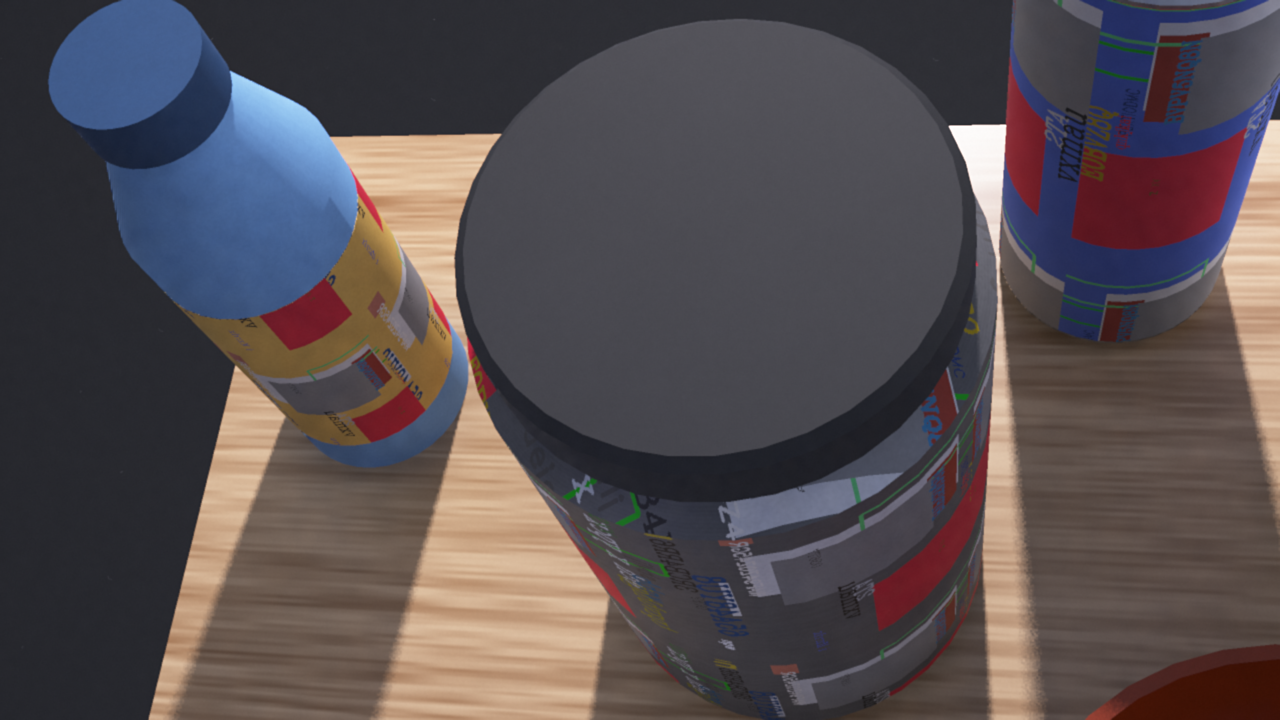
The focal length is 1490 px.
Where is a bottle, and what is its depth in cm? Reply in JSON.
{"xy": [261, 234], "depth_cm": 29.5}
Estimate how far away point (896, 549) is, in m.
0.249
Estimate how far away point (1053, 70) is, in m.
0.280
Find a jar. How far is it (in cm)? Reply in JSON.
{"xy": [745, 354], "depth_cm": 21.3}
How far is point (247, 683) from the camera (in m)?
0.365
